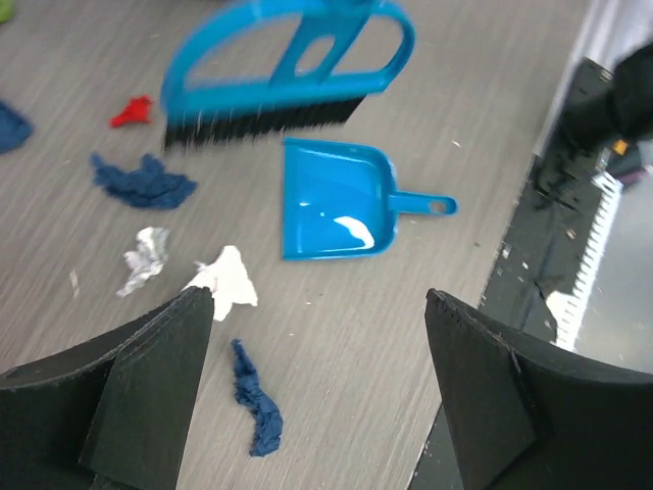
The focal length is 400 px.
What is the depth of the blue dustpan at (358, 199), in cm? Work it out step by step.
Physical size ≈ 18.4 cm
Edges: (284, 198), (456, 202)
Size in the image = √((456 - 284)² + (202 - 198)²) = 172 px
Distance from the camera = focal length × physical size / size in the image = 400 × 18.4 / 172 = 42.8 cm
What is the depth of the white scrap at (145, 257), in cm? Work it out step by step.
Physical size ≈ 5.5 cm
Edges: (140, 286), (151, 226)
Size in the image = √((151 - 140)² + (286 - 226)²) = 61 px
Distance from the camera = focal length × physical size / size in the image = 400 × 5.5 / 61 = 36.1 cm
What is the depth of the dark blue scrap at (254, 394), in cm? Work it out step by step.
Physical size ≈ 10.1 cm
Edges: (242, 346), (270, 452)
Size in the image = √((270 - 242)² + (452 - 346)²) = 110 px
Distance from the camera = focal length × physical size / size in the image = 400 × 10.1 / 110 = 36.7 cm
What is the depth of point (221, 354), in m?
0.376
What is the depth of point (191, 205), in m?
0.388
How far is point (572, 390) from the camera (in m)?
0.062
